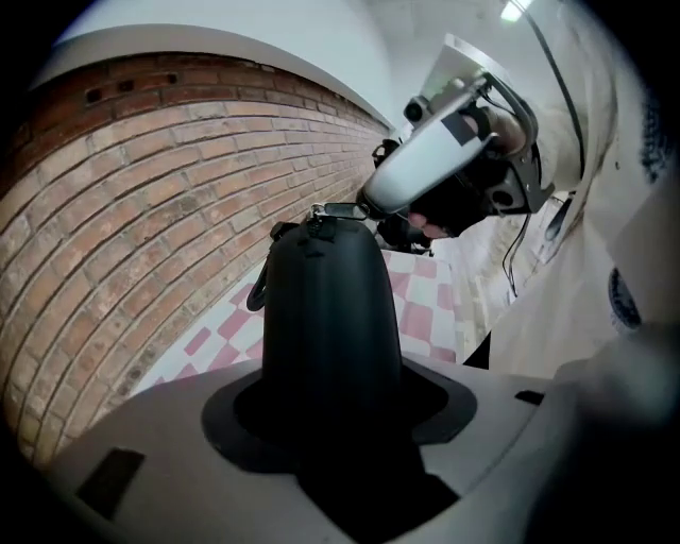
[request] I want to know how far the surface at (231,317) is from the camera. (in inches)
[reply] About 14.6 in.
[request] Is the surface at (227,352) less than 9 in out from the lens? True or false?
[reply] False.
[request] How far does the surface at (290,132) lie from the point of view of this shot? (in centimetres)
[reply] About 53.3 cm.
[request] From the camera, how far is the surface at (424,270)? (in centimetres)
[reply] About 42.7 cm.
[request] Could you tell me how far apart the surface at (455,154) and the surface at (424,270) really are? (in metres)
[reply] About 0.411 m.
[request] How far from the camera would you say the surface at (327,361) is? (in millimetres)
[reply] About 63 mm.
